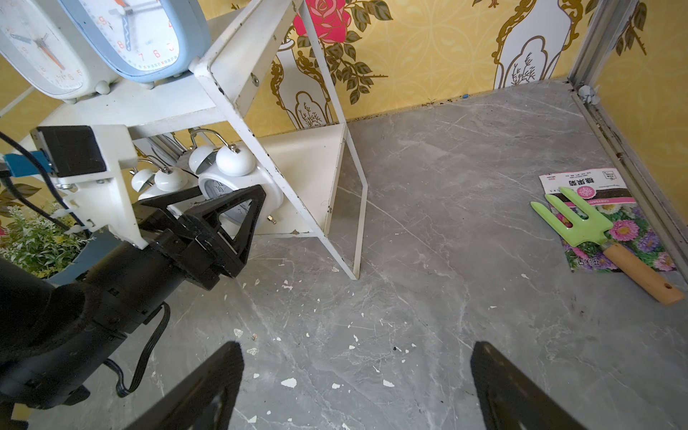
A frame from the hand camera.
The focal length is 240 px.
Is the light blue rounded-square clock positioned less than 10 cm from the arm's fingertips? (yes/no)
No.
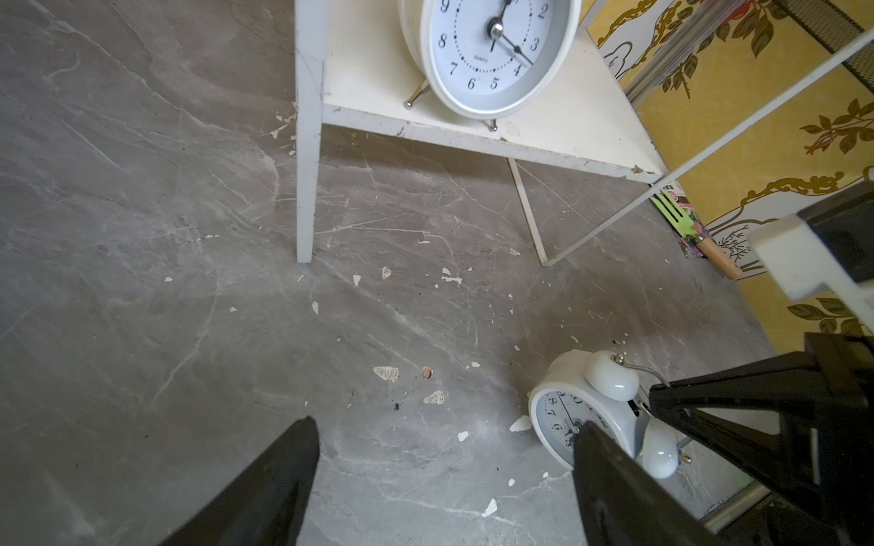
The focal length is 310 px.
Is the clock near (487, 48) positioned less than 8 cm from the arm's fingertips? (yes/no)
No.
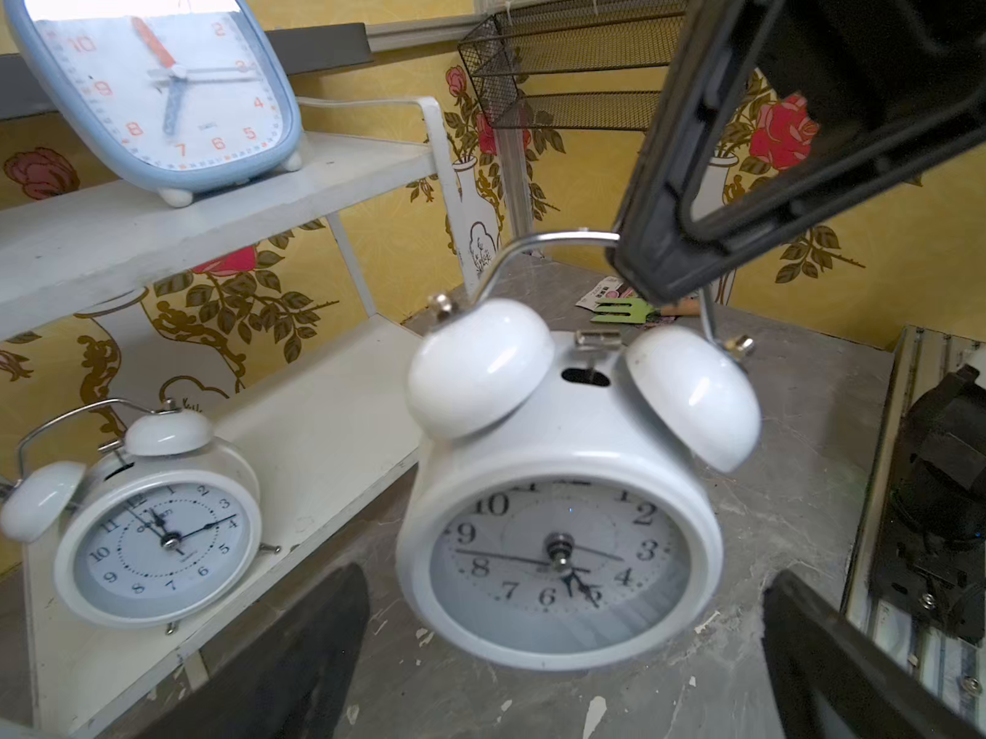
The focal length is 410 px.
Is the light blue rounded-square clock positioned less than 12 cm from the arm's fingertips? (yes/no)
No.
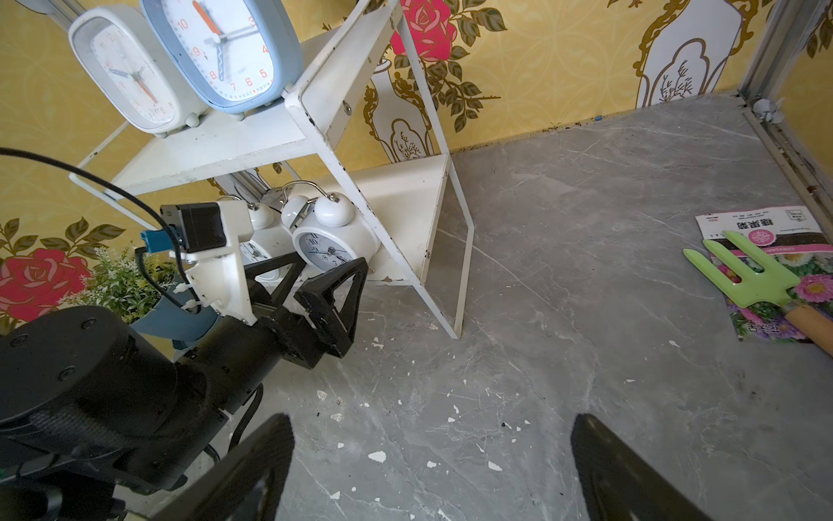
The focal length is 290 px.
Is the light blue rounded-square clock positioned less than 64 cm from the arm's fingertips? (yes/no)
Yes.
